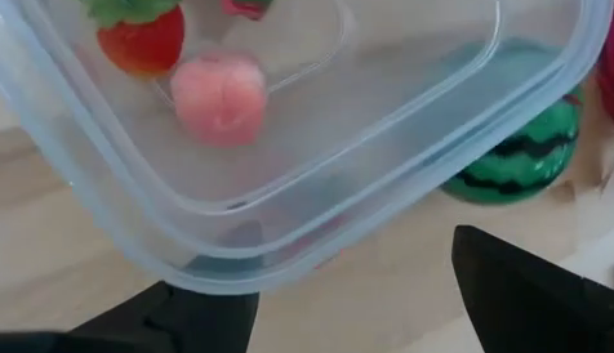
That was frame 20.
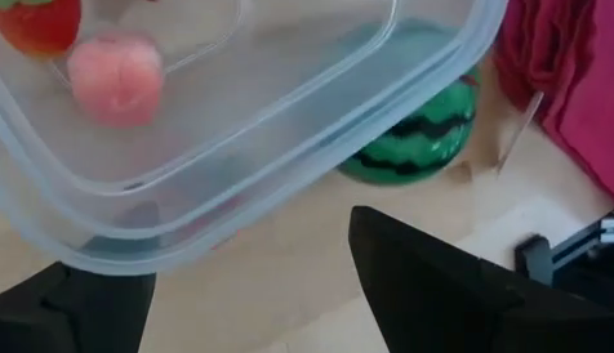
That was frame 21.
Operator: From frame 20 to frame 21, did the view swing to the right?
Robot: yes
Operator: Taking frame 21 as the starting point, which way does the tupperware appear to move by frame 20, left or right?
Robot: right
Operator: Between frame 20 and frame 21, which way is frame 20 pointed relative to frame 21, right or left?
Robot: left
